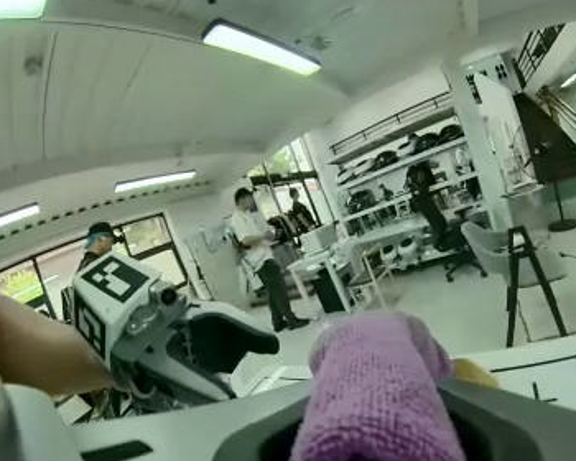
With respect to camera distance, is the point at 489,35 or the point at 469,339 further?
the point at 489,35

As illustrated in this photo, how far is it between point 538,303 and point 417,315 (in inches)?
43.88

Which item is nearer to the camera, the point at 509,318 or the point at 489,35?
the point at 509,318

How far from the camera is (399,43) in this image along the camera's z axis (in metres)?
2.68

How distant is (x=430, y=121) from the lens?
8.932 ft

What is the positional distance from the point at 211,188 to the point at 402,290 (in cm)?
490.1

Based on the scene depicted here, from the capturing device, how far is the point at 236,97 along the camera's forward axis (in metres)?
3.16

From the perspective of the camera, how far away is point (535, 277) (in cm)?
83.8

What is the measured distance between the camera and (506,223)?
2332mm

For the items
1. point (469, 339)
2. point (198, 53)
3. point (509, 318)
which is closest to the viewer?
point (509, 318)

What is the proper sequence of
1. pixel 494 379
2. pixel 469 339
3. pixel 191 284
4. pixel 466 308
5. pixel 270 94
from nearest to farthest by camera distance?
pixel 494 379
pixel 469 339
pixel 466 308
pixel 270 94
pixel 191 284

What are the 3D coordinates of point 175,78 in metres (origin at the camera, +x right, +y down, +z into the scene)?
(-1.211, -1.491, 2.405)

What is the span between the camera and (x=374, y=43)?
2633 mm

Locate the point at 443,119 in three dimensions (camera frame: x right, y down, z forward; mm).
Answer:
(1963, -1573, 2750)

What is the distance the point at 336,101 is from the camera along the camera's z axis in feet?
12.43

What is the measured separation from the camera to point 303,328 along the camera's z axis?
3138mm

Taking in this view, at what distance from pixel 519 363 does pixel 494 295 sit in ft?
6.43

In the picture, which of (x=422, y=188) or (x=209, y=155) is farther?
(x=209, y=155)

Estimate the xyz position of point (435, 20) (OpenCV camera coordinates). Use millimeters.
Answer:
(1537, -2677, 2209)

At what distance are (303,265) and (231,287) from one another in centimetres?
305.6

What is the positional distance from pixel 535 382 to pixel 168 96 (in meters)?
3.41

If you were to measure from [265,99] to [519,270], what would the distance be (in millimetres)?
3578

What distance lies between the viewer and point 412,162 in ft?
9.50
